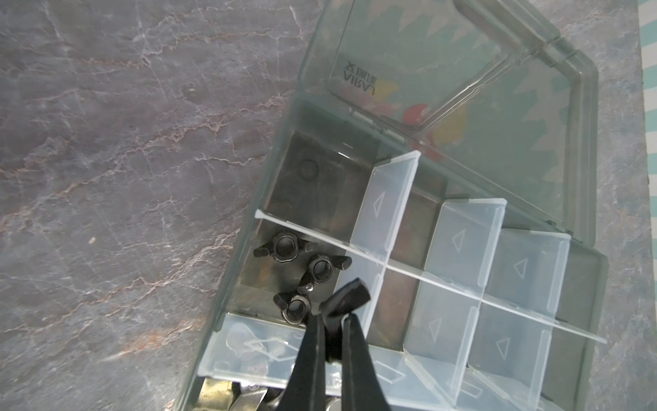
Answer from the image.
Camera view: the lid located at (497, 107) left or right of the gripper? My answer: right.
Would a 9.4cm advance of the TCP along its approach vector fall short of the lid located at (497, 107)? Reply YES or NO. YES
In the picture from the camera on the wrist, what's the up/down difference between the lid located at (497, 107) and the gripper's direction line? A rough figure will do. Jog 6cm up.
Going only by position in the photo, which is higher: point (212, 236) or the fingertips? In the photo, point (212, 236) appears higher than the fingertips.
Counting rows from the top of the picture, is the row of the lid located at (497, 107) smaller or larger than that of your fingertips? The row number is smaller for the lid located at (497, 107).
